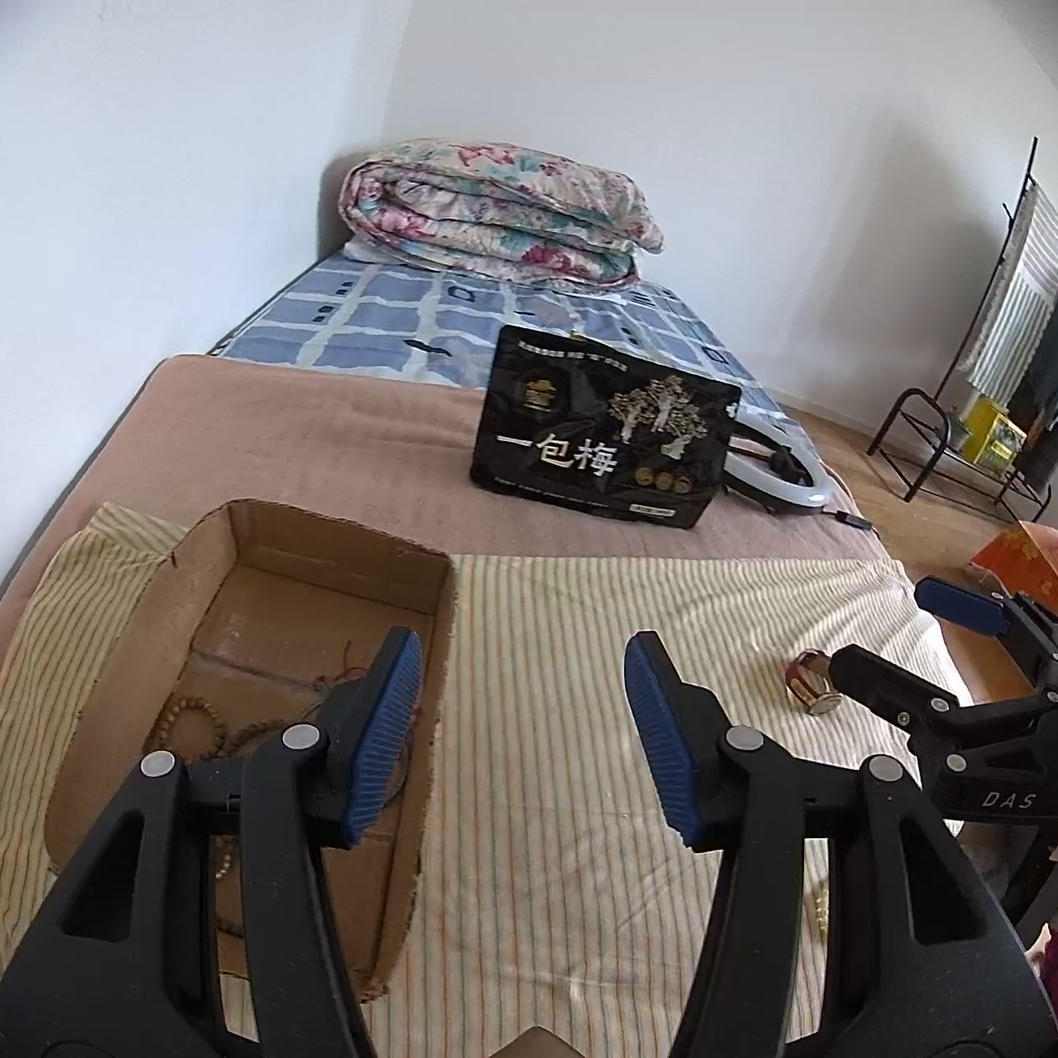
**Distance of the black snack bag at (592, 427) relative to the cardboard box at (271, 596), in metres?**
Around 0.302 metres.

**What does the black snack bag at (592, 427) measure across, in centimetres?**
Close to 15.0 centimetres.

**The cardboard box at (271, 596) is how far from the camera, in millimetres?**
It's about 309 millimetres away.

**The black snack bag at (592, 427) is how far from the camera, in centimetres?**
Around 44.5 centimetres.

